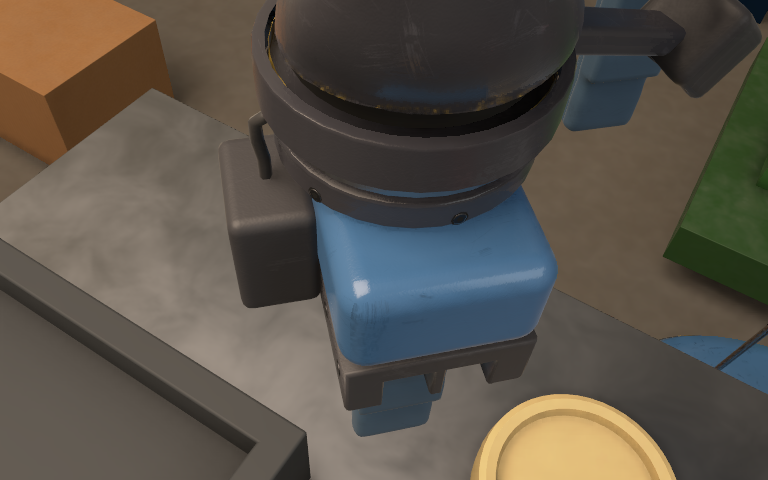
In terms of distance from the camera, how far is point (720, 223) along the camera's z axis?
1389mm

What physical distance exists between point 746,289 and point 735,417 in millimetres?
1039

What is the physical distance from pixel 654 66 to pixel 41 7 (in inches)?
65.01

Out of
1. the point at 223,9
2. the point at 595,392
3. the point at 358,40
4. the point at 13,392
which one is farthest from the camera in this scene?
the point at 223,9

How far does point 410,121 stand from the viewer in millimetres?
133

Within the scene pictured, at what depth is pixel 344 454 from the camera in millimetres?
447

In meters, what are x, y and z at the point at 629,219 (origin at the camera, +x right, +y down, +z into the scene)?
(0.570, -0.048, 1.624)

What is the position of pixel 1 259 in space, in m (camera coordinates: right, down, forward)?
(-0.242, 0.012, 0.443)

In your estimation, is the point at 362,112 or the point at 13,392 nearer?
the point at 362,112

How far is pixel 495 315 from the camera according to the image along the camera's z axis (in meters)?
0.15

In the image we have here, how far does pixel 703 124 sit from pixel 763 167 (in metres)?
0.40

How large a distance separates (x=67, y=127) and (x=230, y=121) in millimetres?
398

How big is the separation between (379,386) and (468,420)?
1.022 ft

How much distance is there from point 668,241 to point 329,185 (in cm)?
158.3

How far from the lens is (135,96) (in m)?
1.64

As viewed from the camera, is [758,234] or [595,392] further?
[758,234]

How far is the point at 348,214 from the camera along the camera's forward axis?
0.499 ft

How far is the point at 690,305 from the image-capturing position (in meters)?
1.48

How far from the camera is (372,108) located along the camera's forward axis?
0.13m

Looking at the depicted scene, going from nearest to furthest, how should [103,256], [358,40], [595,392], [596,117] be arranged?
[358,40] → [596,117] → [595,392] → [103,256]

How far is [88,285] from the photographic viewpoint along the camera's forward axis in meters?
0.52

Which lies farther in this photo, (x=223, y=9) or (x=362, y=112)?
(x=223, y=9)

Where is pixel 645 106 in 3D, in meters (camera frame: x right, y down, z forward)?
(0.702, -0.358, 1.878)
